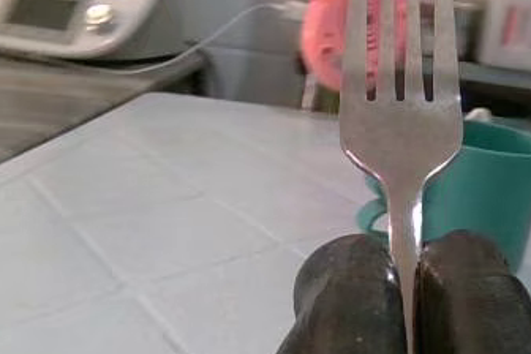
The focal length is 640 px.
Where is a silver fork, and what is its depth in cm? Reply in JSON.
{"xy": [402, 141], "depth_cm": 12.0}
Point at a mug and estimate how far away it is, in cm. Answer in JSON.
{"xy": [485, 195], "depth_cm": 32.7}
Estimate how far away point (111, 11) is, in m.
0.855
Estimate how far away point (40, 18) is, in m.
0.856
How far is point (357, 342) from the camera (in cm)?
6.6
